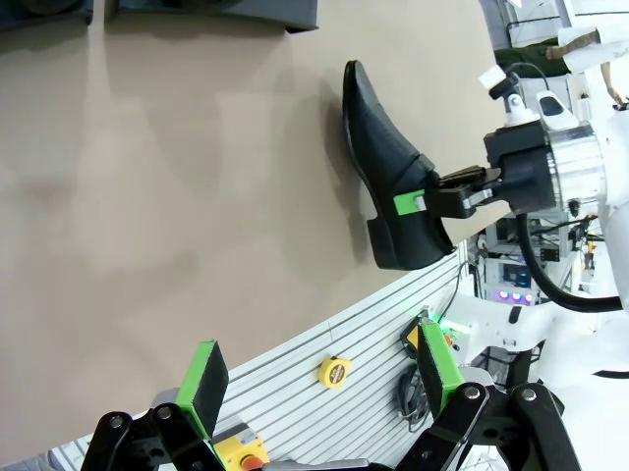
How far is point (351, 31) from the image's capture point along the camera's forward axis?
0.461 metres

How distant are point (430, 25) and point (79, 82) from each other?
0.622m

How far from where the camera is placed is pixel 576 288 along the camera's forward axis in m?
2.116

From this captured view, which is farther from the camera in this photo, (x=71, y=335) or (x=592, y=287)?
(x=592, y=287)

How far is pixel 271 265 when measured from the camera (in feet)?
1.337

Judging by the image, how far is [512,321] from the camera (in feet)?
2.445

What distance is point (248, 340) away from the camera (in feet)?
1.291

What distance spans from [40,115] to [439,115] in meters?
0.619

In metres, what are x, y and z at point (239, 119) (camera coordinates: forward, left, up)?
(0.367, 0.085, 0.133)

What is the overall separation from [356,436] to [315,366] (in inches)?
9.96

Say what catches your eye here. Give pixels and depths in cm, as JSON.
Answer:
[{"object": "yellow tape measure", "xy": [335, 372], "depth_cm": 65.3}]

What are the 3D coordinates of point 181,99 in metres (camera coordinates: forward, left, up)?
(0.324, 0.137, 0.143)

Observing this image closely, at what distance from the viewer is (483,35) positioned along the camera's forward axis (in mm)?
743

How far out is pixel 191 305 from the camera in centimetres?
34.8

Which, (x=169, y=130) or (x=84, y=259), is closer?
(x=84, y=259)

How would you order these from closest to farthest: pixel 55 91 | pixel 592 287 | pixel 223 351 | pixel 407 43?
1. pixel 55 91
2. pixel 223 351
3. pixel 407 43
4. pixel 592 287

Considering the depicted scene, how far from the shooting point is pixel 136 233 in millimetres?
308

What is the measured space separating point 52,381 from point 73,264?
11.8cm
